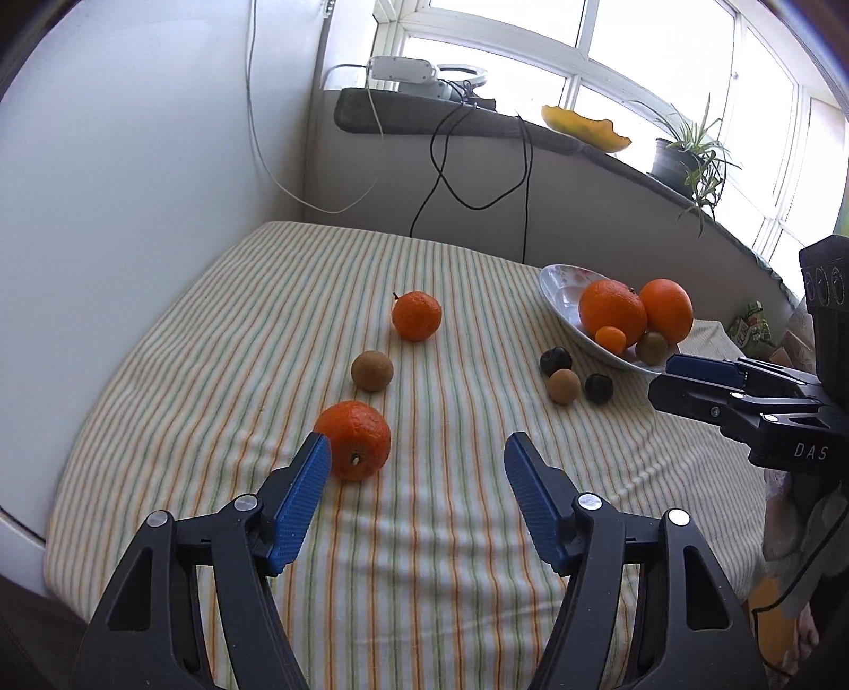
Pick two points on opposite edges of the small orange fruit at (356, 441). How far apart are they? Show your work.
True span ~ 3.7 cm
Edge pixels: (340, 403), (371, 475)
Span in pixels = sqrt((371 - 340)**2 + (475 - 403)**2) = 78 px
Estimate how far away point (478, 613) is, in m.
0.108
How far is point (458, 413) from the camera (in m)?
0.195
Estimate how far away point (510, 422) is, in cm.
19.6
